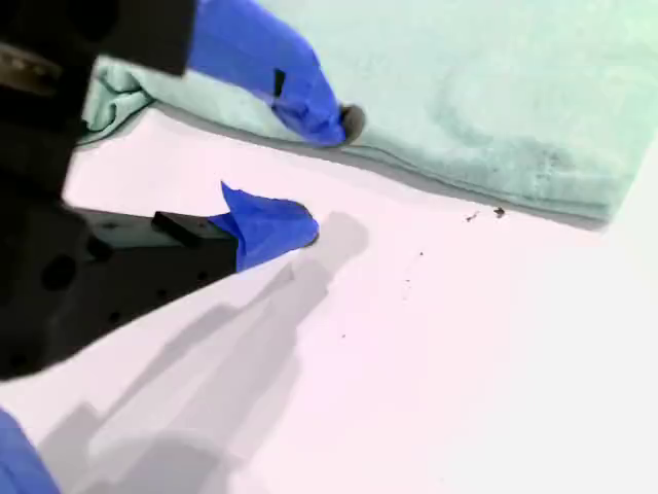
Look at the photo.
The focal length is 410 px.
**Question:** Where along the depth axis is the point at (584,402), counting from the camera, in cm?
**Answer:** around 9.6 centimetres

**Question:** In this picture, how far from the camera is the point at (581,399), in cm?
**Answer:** around 9.7 centimetres

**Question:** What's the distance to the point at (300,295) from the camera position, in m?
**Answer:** around 0.135 metres

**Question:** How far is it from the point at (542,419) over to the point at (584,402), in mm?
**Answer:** around 11 millimetres

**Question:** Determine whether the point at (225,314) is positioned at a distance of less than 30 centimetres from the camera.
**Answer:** yes

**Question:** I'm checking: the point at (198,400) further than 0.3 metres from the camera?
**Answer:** no

